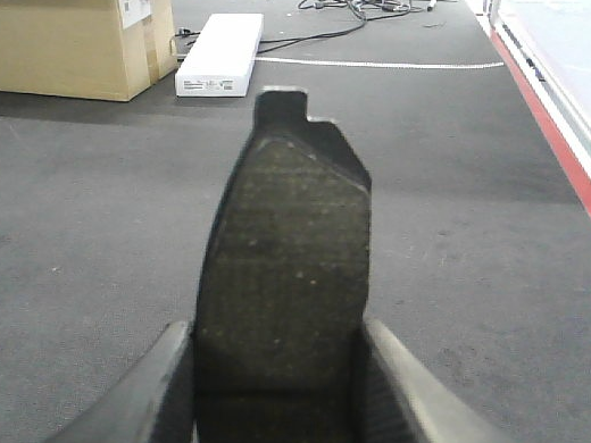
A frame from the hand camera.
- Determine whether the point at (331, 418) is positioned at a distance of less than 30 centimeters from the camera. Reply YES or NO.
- YES.
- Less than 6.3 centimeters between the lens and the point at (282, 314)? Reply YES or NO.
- NO.
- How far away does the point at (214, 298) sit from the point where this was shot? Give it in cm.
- 11.8 centimeters.
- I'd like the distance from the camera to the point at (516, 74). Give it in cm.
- 122.3 centimeters.
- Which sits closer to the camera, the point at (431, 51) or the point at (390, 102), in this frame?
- The point at (390, 102).
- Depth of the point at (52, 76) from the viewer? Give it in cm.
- 108.4 centimeters.
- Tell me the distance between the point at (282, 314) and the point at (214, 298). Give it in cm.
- 1.5 centimeters.
